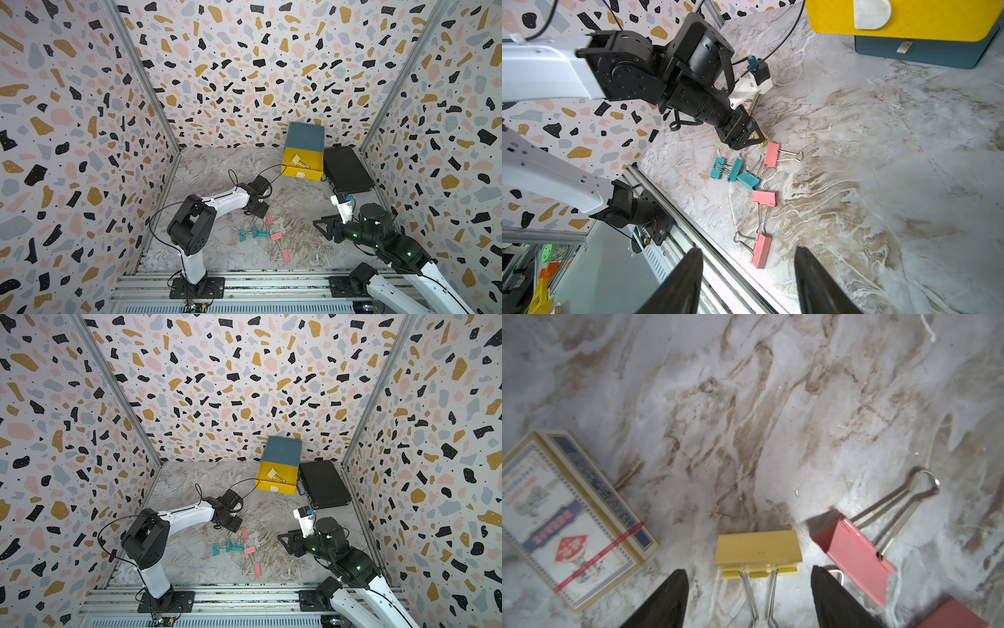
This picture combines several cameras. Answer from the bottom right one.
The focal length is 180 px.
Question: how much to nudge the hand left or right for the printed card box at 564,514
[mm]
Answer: left by 103 mm

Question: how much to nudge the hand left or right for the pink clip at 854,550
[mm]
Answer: right by 63 mm

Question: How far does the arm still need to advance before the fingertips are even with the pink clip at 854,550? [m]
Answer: 0.013 m

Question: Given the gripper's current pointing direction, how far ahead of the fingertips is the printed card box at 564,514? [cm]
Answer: 1.6 cm

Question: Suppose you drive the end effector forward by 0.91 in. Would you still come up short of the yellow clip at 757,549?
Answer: no

